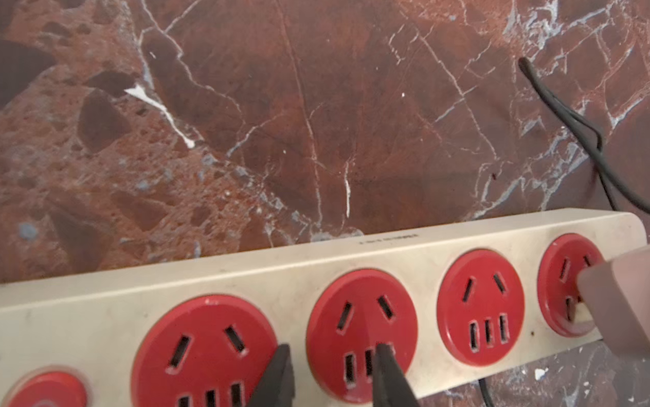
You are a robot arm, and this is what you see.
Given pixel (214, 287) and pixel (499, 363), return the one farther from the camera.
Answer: pixel (499, 363)
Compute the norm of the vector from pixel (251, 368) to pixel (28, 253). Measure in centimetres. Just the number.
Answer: 7
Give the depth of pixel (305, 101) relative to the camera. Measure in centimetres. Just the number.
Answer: 13
